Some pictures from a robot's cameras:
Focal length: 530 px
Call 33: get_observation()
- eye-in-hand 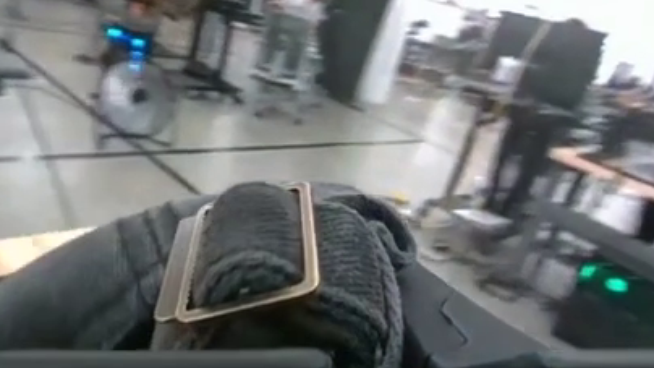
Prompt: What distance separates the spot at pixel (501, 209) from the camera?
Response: 371 centimeters

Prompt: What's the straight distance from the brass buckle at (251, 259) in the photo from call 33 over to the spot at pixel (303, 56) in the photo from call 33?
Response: 506 centimeters

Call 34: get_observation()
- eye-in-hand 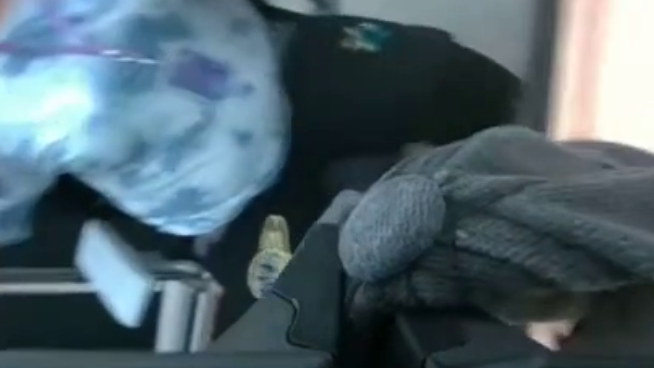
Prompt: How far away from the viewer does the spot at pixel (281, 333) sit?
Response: 6 centimeters

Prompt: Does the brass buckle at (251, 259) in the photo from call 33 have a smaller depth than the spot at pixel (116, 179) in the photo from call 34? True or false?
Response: true

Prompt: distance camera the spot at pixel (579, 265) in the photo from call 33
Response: 283 centimeters

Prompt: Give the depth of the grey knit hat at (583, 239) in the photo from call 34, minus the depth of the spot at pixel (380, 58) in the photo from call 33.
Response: -529 centimeters

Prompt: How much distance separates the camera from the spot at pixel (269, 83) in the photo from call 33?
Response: 504 centimeters

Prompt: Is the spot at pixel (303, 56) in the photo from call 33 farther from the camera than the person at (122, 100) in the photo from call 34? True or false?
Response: true

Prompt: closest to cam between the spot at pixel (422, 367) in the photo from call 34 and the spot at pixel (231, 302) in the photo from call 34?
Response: the spot at pixel (422, 367) in the photo from call 34

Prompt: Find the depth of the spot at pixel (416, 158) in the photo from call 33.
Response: 477 centimeters

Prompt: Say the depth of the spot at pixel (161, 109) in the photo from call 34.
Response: 73 centimeters

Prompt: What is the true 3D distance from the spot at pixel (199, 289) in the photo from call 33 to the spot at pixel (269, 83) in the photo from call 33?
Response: 510 centimeters

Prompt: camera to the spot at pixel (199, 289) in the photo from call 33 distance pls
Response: 7 centimeters

